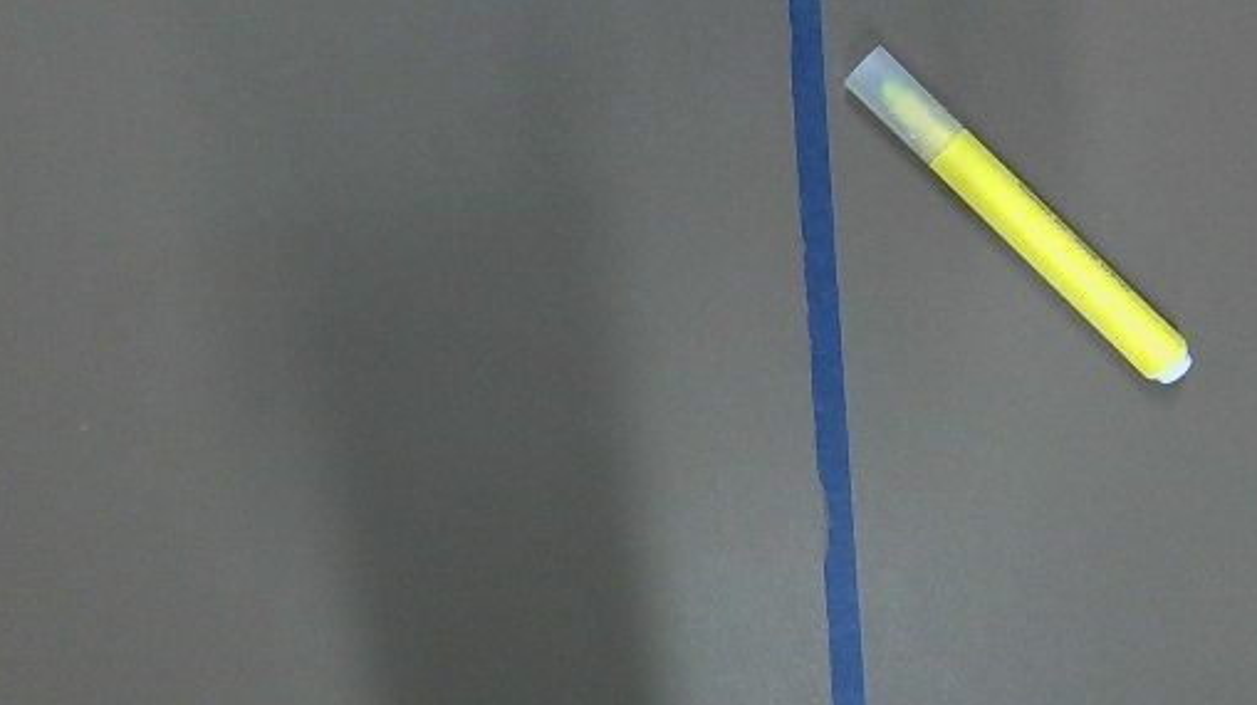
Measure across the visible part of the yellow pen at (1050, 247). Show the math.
Physical size ≈ 13.4 cm
Endpoints: (858, 64), (1183, 375)
Apparent size = √((1183 - 858)² + (375 - 64)²) = 450 px
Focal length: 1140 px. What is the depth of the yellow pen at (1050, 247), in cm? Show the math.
Distance from the camera = focal length × physical size / apparent size = 1140 × 13.4 / 450 = 33.9 cm
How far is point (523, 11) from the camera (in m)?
0.346
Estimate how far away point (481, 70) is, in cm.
34.8
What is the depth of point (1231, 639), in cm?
35.7
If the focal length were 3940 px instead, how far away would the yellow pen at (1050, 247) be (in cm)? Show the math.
Distance from the camera = focal length × physical size / apparent size = 3940 × 13.4 / 450 = 117.3 cm
